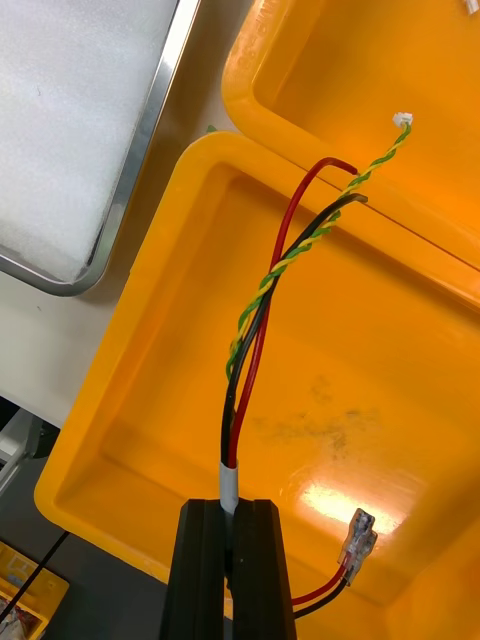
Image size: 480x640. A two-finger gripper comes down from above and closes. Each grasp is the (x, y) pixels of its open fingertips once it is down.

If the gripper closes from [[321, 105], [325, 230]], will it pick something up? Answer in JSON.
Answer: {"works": true}

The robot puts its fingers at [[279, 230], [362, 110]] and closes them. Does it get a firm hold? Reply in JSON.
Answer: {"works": true}

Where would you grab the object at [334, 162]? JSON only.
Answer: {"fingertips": [[318, 133], [330, 203]]}

